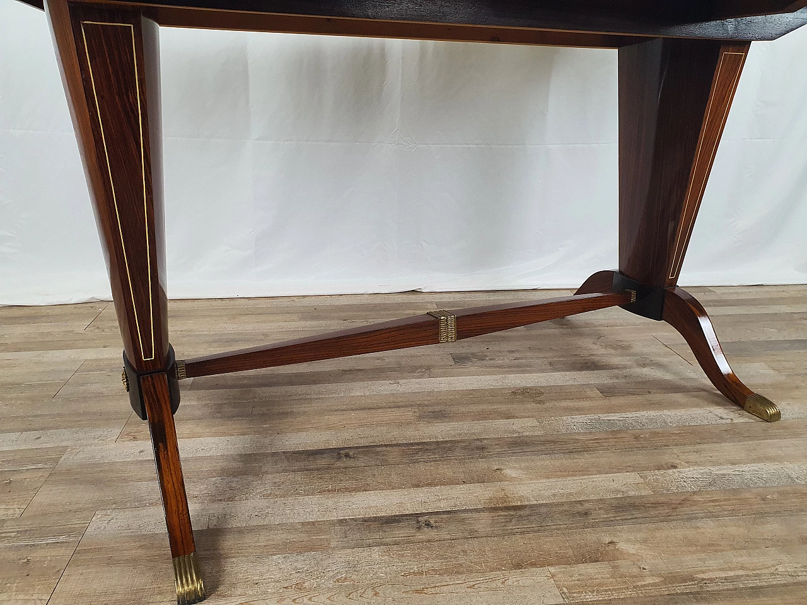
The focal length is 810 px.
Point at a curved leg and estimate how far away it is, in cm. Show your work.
Location: (712, 353)
Edges: (665, 291), (766, 420)
Apparent span = √((766 - 665)² + (420 - 291)²) = 164 px
Real span ≈ 34.6 cm
Depth = focal length × real span / apparent span = 810 × 34.6 / 164 = 170.9 cm
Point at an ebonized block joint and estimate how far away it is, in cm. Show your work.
Location: (135, 383)
Edges: (129, 393), (176, 372)
Apparent span = √((176 - 129)² + (393 - 372)²) = 51 px
Real span ≈ 8.4 cm
Depth = focal length × real span / apparent span = 810 × 8.4 / 51 = 133.4 cm
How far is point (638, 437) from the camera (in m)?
1.56
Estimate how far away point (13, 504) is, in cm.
134.8
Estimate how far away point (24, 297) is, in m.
2.23
